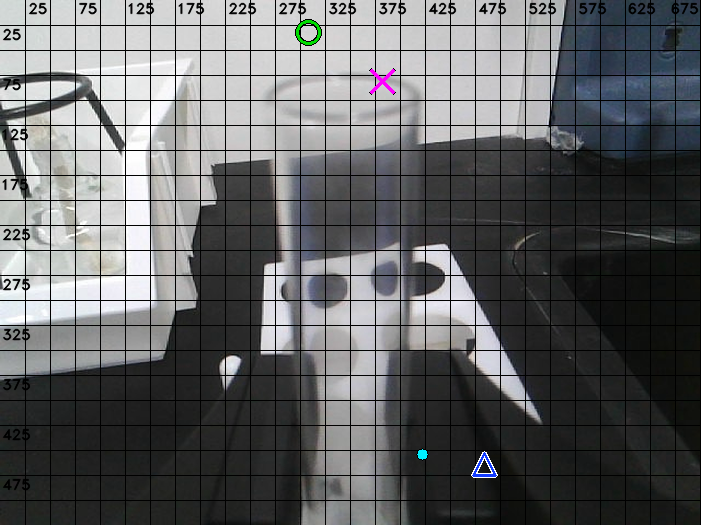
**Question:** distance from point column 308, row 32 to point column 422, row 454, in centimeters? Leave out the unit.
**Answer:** 45.2

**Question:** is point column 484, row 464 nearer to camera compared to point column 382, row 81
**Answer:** Yes

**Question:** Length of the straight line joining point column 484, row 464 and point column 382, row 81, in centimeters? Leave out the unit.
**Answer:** 45.9

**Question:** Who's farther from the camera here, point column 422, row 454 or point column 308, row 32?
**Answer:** point column 308, row 32

